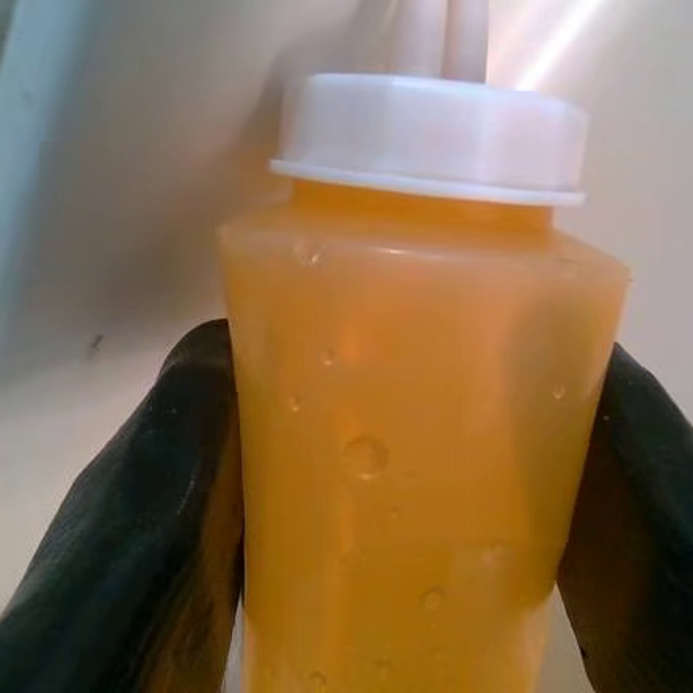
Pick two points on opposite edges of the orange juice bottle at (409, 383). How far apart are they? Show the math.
Physical size ≈ 3.9 cm
Edge pixels: (237, 383), (601, 383)
Size in pixels = 601 − 237 = 364 px
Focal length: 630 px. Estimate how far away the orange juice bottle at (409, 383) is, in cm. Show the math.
Distance from the camera = focal length × physical size / size in pixels = 630 × 3.9 / 364 = 6.8 cm
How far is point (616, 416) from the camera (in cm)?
6.7
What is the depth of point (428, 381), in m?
0.061
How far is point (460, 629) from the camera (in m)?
0.070
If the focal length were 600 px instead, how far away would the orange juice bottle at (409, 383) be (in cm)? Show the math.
Distance from the camera = focal length × physical size / size in pixels = 600 × 3.9 / 364 = 6.4 cm
